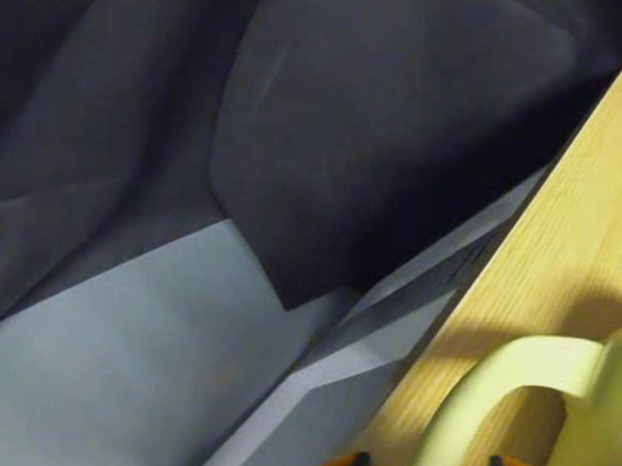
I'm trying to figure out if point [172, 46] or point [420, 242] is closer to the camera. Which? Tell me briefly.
Point [172, 46], it seems.
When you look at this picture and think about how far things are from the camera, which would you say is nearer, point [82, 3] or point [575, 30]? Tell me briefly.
Point [82, 3], by the look of it.
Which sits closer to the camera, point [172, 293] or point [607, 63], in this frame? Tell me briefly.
It looks like point [607, 63] is nearer.
